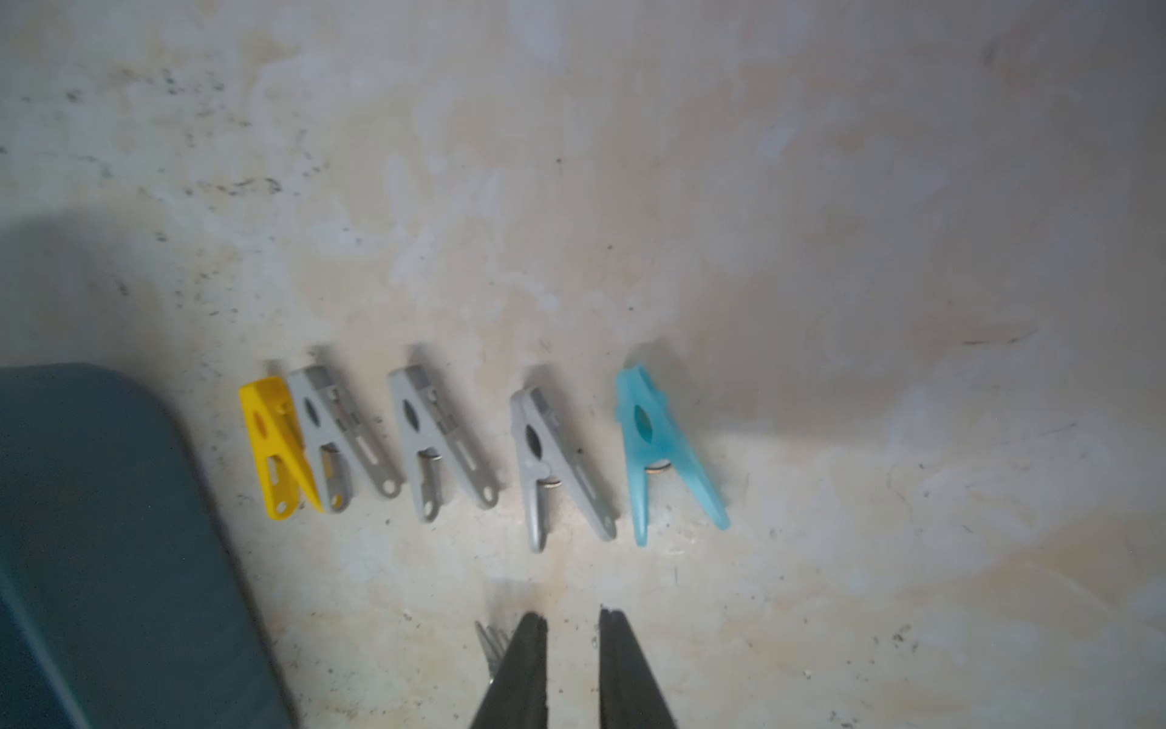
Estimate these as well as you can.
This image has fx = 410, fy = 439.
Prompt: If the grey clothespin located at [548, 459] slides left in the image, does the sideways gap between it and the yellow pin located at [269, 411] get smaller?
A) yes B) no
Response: A

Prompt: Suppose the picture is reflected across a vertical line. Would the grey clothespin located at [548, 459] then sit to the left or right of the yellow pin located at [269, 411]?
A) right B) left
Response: B

